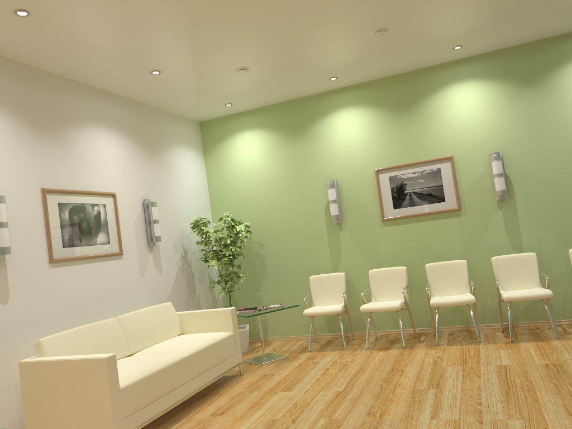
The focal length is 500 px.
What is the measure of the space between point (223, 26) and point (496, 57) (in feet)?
11.6

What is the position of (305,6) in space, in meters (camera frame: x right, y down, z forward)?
(0.16, -1.77, 4.22)

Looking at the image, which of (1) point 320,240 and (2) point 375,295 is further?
(1) point 320,240

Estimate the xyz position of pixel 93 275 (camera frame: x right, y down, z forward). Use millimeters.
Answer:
(-1953, 621, 5028)

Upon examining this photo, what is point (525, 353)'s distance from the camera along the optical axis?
190 inches

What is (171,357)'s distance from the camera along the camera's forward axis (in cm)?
440

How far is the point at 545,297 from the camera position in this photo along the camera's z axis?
17.0 ft

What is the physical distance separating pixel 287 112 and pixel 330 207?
1.50 metres

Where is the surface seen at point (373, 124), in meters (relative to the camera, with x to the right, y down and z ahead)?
(1.17, -1.19, 6.57)

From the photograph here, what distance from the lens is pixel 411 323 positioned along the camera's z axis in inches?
239

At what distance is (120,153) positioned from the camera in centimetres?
570

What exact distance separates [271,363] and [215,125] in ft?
11.8

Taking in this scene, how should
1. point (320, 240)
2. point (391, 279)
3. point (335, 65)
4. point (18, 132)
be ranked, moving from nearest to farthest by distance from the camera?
point (18, 132)
point (335, 65)
point (391, 279)
point (320, 240)

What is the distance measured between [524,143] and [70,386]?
542cm

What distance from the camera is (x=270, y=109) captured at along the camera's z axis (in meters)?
7.10

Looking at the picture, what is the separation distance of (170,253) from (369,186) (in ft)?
9.01

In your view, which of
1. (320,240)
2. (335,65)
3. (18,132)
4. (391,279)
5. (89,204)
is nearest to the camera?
(18,132)

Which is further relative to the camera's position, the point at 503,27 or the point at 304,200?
the point at 304,200

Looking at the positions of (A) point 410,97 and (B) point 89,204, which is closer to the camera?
(B) point 89,204

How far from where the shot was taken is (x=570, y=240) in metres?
5.75

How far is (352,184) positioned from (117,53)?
3.39m

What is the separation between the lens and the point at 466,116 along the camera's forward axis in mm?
6155

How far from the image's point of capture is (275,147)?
7078 mm
